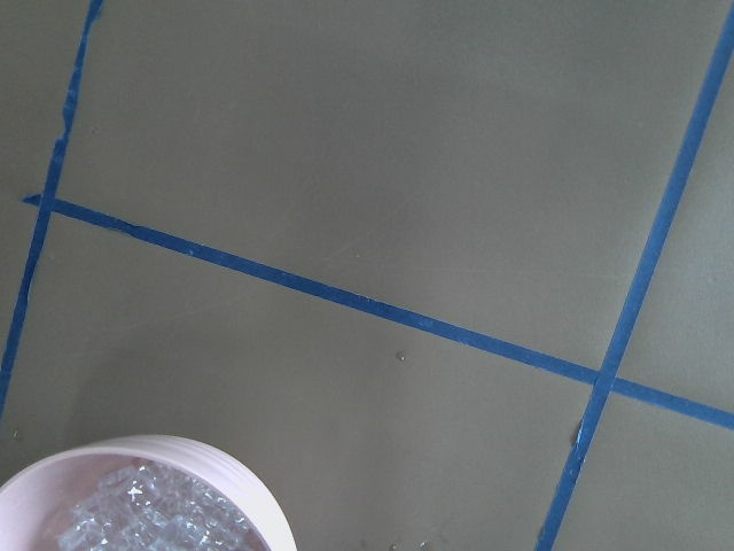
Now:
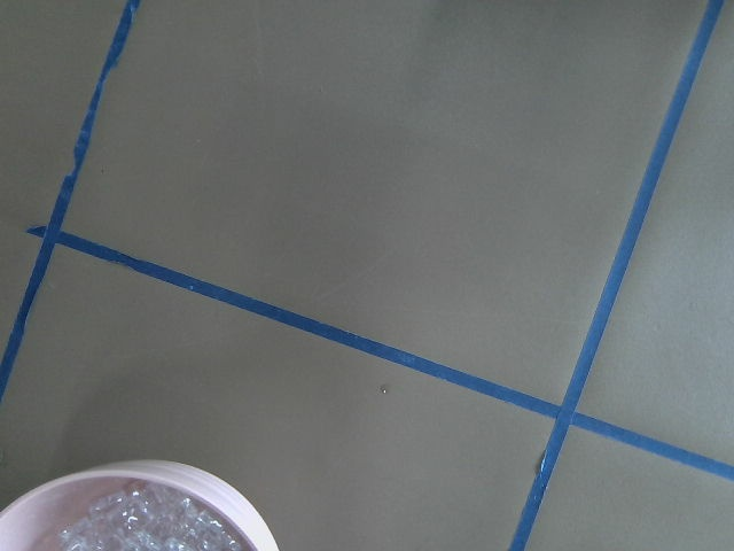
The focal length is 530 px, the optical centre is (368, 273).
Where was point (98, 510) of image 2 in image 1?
[108, 485]
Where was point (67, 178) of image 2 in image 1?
[58, 142]
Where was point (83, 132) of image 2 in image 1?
[70, 92]
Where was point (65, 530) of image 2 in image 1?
[78, 505]
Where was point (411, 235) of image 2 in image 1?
[424, 186]
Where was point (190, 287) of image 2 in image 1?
[190, 252]
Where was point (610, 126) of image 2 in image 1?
[654, 46]
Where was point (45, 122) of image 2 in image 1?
[32, 83]
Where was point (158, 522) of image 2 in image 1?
[165, 499]
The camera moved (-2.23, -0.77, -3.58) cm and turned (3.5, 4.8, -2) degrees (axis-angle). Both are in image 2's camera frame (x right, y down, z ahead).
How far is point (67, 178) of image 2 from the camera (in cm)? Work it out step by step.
In image 1: (58, 142)
Lens distortion: small
Corrected for the turn = (58, 142) rotated by (-3.5, -4.8, 2) degrees = (5, 158)
Parallax in x = 5 - 67 = -62 px
Pixels from centre = 5 - 368 = -363 px
Depth = (focal length * move right - pixels from centre * move ahead) / parallax = (530 * (-2.23) - (-363) * (-3.58)) / (-62) = (-1181.9 - 1299.54) / (-62) = -2481.44 / (-62) = 40.0 cm
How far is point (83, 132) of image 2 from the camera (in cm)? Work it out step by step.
In image 1: (70, 92)
Lens distortion: small
Corrected for the turn = (70, 92) rotated by (-3.5, -4.8, 2) degrees = (22, 108)
Parallax in x = 22 - 83 = -61 px
Pixels from centre = 22 - 368 = -346 px
Depth = (focal length * move right - pixels from centre * move ahead) / parallax = (530 * (-2.23) - (-346) * (-3.58)) / (-61) = (-1181.9 - 1238.68) / (-61) = -2420.58 / (-61) = 39.7 cm
